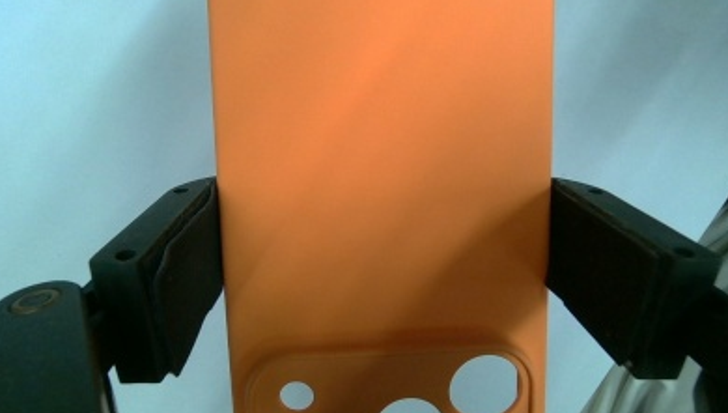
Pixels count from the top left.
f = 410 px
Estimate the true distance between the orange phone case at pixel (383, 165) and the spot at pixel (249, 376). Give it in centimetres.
5.3
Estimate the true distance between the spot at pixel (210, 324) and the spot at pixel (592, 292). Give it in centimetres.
14.0
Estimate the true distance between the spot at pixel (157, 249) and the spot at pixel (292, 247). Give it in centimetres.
2.7
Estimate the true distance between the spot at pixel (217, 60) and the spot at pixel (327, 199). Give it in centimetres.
3.6
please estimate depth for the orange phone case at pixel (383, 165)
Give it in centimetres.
8.3
